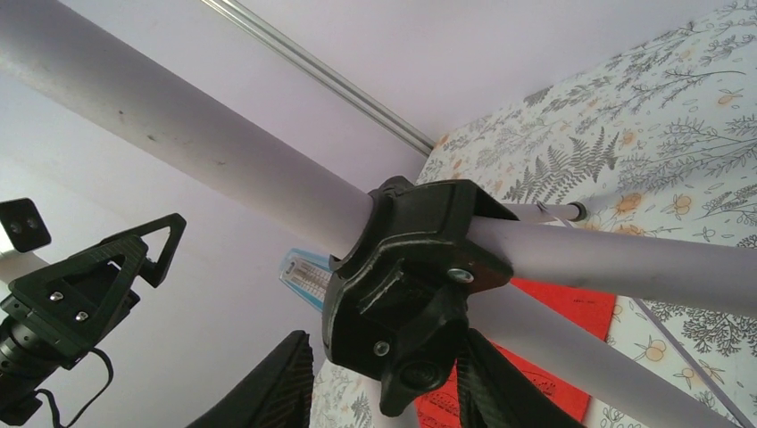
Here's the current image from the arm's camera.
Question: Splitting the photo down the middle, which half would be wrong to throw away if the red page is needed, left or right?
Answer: right

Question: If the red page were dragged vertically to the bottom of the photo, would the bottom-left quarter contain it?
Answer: no

